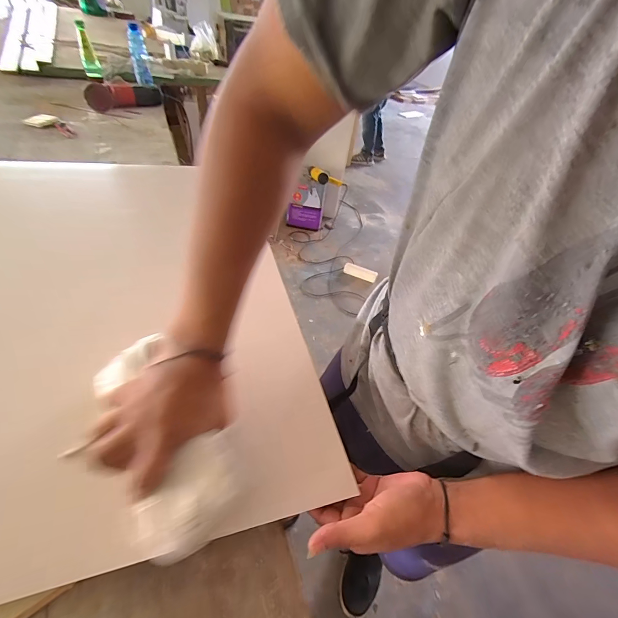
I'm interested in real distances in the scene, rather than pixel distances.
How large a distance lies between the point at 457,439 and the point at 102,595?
13.16 inches

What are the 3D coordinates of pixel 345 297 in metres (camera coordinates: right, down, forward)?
(0.208, -0.061, 1.801)

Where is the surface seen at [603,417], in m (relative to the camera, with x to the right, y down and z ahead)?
(0.170, 0.062, 0.186)

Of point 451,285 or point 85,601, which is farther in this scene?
point 85,601

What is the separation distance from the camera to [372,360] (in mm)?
396

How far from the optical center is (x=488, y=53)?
0.15 m

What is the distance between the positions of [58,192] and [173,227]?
0.27m

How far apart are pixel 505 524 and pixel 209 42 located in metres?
2.58

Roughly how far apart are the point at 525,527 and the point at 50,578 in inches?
14.87

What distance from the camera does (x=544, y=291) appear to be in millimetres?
163

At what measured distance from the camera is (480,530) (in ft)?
0.89

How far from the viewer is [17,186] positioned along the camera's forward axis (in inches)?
28.63

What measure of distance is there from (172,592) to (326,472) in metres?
0.16

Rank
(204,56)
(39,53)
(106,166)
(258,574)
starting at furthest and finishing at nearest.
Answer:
(204,56) > (39,53) > (106,166) > (258,574)

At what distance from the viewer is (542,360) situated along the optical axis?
17.8cm

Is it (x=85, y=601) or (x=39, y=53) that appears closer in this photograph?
(x=85, y=601)

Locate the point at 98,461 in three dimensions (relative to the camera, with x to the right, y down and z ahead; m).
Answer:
(-0.172, 0.124, 0.263)

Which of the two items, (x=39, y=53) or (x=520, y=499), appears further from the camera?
(x=39, y=53)

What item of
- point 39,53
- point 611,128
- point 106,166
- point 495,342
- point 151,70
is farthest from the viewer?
point 39,53

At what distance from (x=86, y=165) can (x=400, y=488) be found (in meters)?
0.89

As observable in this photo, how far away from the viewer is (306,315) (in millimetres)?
1706

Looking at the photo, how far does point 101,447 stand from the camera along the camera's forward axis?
0.27 m

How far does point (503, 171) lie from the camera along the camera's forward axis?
0.15 metres
